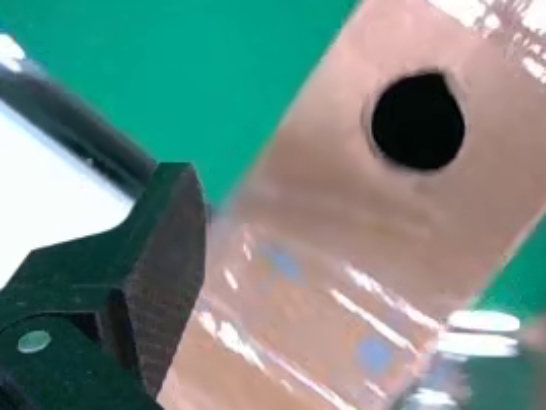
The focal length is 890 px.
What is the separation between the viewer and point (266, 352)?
195 millimetres

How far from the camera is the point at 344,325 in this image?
0.186 meters

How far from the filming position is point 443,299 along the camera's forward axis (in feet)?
0.580

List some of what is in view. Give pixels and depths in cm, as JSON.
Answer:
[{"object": "box", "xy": [536, 25], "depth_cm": 15.1}]

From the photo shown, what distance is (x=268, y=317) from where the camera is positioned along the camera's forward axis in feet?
0.629

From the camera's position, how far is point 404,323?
18.2 centimetres
